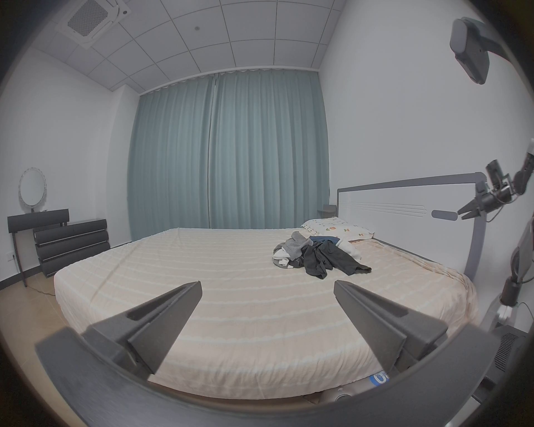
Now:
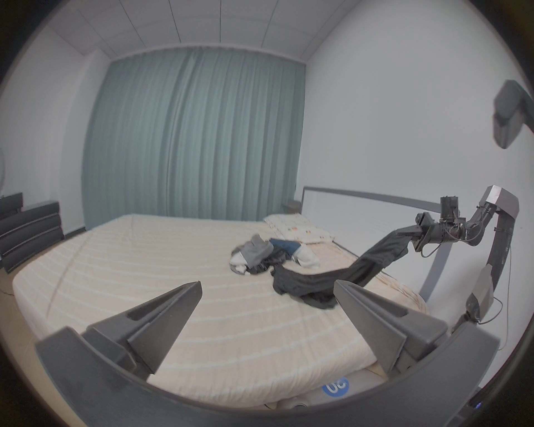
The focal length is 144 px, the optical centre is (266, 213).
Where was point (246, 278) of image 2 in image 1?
[289, 271]
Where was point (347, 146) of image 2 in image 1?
[372, 141]
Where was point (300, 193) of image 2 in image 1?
[334, 196]
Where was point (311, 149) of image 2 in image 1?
[339, 151]
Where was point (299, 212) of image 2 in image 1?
[336, 215]
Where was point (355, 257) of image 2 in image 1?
[397, 249]
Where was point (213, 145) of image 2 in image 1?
[246, 161]
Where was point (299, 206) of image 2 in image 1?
[335, 209]
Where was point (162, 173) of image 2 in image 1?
[203, 191]
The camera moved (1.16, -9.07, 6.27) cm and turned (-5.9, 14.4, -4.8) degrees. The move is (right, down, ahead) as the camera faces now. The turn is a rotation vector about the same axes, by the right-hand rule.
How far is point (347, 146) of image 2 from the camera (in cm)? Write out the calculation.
Same point in image 1: (372, 141)
Lens distortion: too large to triangulate
Depth by eye ~ 102.0 cm
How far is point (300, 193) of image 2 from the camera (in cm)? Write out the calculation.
Same point in image 1: (334, 196)
Lens distortion: small
Corrected for the turn = (334, 196) rotated by (5.9, -14.4, 4.8) degrees = (296, 187)
Shift in y = 187 - 193 = -6 px, too small to triangulate
Depth by eye ~ 182.4 cm
